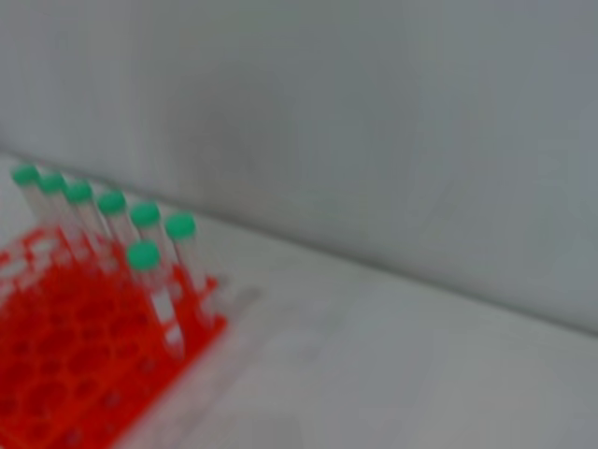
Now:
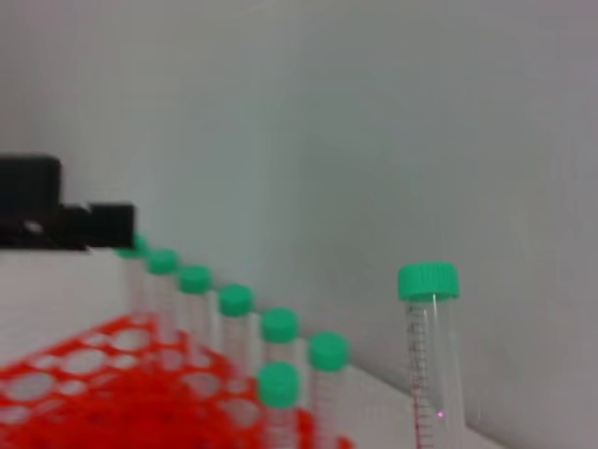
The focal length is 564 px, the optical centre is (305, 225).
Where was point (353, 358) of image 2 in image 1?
[235, 222]
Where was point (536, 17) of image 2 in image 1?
out of view
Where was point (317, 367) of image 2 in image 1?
[173, 237]
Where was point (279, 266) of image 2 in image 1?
[160, 161]
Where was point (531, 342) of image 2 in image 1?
[343, 184]
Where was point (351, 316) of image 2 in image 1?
[224, 190]
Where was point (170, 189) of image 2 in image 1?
[50, 111]
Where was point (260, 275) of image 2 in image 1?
[147, 171]
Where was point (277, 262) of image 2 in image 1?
[156, 158]
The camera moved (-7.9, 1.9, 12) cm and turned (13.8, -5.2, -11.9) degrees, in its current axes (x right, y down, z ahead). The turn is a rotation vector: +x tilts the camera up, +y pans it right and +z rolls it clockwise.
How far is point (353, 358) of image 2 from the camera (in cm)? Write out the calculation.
In image 1: (235, 222)
Lens distortion: small
With the camera's turn undone = (235, 222) rotated by (-13.8, 5.2, 11.9) degrees = (273, 349)
Shift in x = 273 − 353 = -80 px
Pixels from centre = 273 − 305 = -32 px
Depth = (focal length × move right − pixels from centre × move ahead) / shift = (564 × (-7.9) − (-32) × 12) / (-80) = (-4455.6 − (-384)) / (-80) = -4071.6 / (-80) = 50.9 cm
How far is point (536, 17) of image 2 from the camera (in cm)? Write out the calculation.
In image 1: out of view, so can't triangulate
Depth by eye ≈ 33.1 cm
